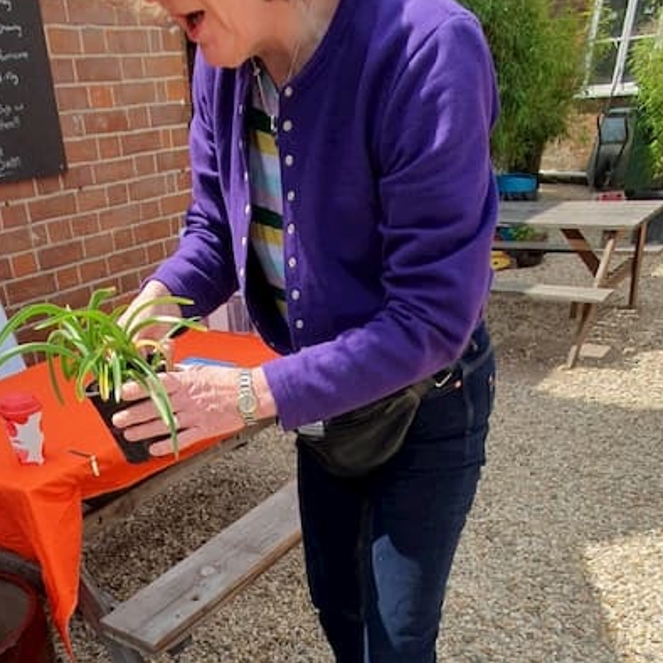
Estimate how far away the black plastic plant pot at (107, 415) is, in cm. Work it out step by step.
Endpoints: (95, 386), (142, 463)
Real size ≈ 15.8 cm
Apparent size = √((142 - 95)² + (463 - 386)²) = 90 px
Focal length ≈ 700 px
Distance from the camera = focal length · real size / apparent size = 700 · 15.8 / 90 = 122.9 cm
